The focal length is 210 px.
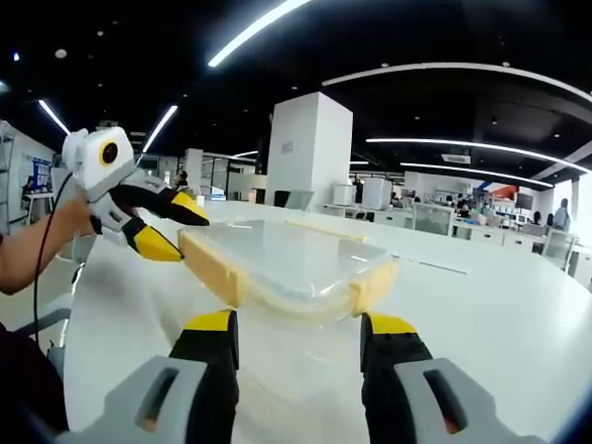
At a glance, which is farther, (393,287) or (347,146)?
(347,146)

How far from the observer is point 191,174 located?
5.717 meters

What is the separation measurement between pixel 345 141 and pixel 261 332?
148.80 inches

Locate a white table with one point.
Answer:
(510, 319)

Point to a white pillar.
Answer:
(309,147)

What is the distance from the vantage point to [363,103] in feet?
10.674

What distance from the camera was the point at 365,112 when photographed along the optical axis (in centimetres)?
357.3

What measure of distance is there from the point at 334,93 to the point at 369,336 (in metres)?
3.763

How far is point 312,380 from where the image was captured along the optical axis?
0.382ft

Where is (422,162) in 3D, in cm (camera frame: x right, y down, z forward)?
(354.5, -166.9, 510.2)

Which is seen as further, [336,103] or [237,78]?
[336,103]

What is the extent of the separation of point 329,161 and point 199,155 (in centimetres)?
438.7

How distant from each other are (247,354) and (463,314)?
9.84 inches

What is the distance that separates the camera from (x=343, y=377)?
0.390ft

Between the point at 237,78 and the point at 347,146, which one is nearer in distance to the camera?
the point at 237,78

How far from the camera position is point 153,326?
144mm

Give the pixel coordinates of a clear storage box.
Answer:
(283, 258)

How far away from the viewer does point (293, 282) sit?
3.91 inches

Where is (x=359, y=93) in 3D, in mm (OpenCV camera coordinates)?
(1035, -2118, 2939)

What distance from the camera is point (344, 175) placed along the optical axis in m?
3.589
